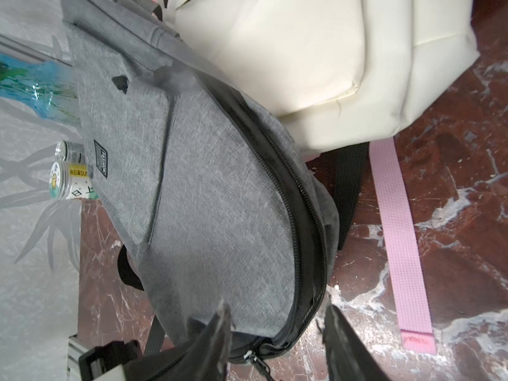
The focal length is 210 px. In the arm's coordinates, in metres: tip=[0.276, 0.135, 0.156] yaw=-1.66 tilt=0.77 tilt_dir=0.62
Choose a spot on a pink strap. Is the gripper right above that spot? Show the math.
Pink strap: pixel (405, 271)
Where the gripper would land: (327, 277)
Offset right in the image ≈ 0.045 m
Offset up in the image ≈ -0.008 m, ignoring height (the point only appears above the landing spot because of the viewpoint)
Image right, in the arm's axes = (cos(yaw), sin(yaw)) = (cos(-1.66), sin(-1.66)) = (-0.089, -0.996)
Image up, in the arm's axes = (-sin(yaw), cos(yaw)) = (0.996, -0.089)
Move = offset right × image right + offset up × image up = 0.045 × (-0.089, -0.996) + (-0.008) × (0.996, -0.089) = (-0.012, -0.044) m
Goal = tip + move = (0.276, 0.135) + (-0.012, -0.044) = (0.264, 0.091) m
Length of the move = √((-0.012)² + (-0.044)²) = 0.046 m
Lined up (within 0.02 m)? 0.046 ≥ 0.02, so no
